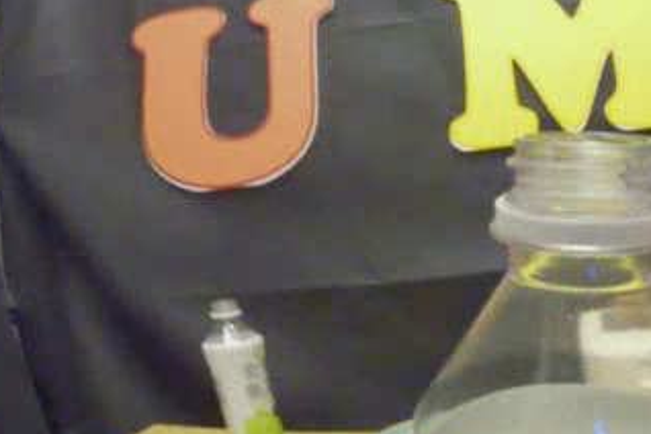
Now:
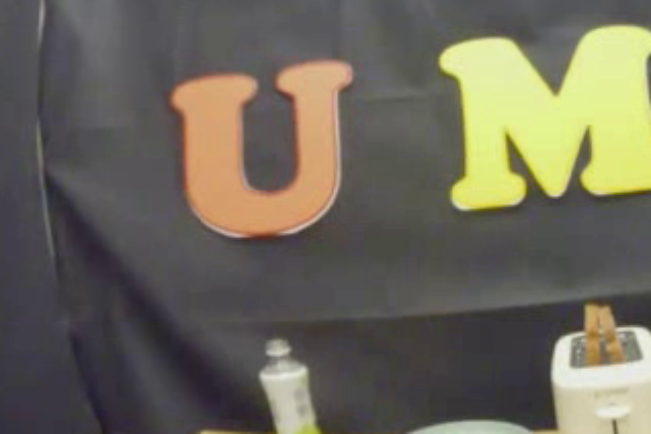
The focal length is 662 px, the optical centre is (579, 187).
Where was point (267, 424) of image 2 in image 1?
[216, 413]
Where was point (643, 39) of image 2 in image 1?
out of view
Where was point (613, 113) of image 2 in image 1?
[638, 36]
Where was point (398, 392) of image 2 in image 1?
[388, 373]
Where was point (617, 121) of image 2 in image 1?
[643, 45]
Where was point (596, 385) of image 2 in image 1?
[640, 352]
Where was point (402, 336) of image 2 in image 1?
[390, 306]
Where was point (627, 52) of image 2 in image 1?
out of view
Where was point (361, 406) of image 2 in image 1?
[342, 391]
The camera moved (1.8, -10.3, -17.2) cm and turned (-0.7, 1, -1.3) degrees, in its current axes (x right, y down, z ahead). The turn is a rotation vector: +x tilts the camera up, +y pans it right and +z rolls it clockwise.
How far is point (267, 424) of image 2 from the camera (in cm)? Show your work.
In image 1: (216, 413)
Lens distortion: too large to triangulate
Estimated depth ≈ 89.1 cm
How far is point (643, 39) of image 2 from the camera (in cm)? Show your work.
In image 1: out of view, so can't triangulate
Estimated depth ≈ 101.9 cm
